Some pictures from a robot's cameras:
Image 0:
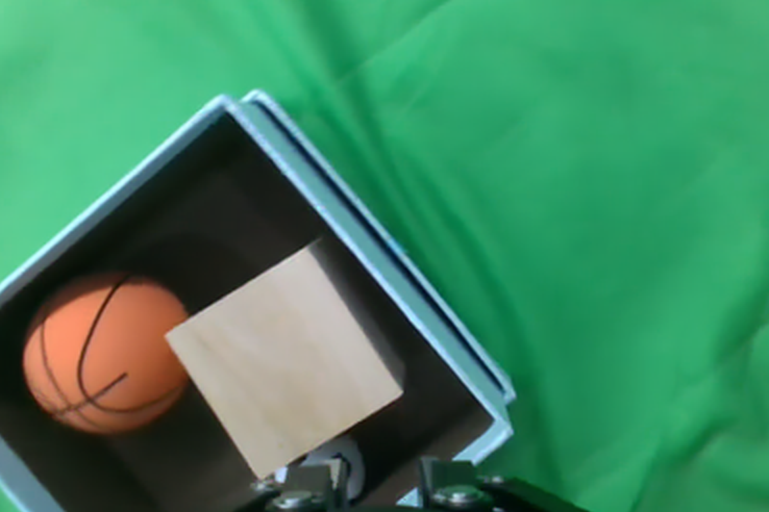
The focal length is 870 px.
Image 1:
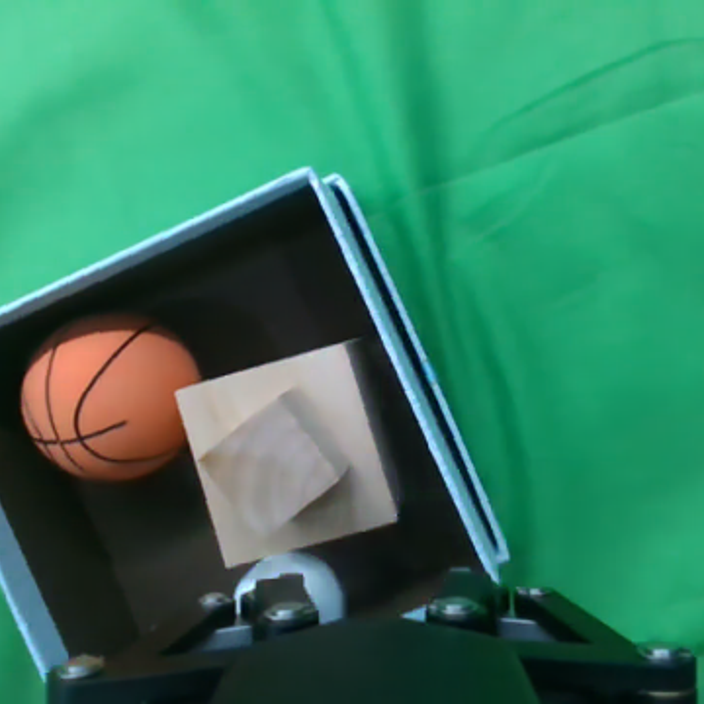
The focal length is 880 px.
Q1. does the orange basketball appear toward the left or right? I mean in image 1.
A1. left

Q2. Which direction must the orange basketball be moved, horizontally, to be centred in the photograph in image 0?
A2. right

